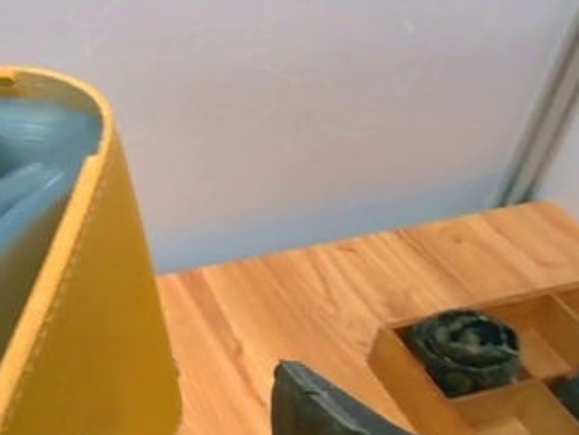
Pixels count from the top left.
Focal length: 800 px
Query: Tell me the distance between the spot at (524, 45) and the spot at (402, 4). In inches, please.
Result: 6.8
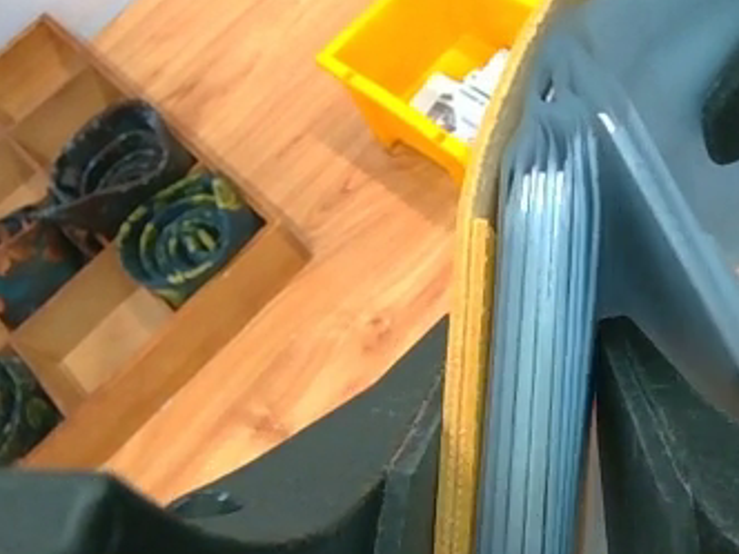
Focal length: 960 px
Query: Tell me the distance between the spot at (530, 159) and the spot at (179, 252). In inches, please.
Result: 22.0
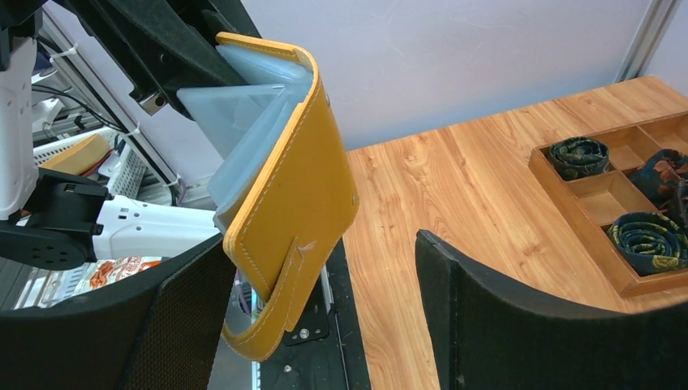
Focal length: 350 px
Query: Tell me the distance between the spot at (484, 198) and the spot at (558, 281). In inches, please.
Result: 6.8
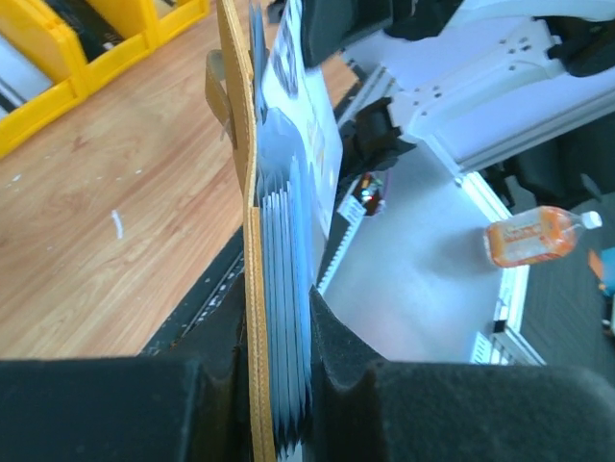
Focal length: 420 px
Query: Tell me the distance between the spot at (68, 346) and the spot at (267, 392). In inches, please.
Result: 15.3
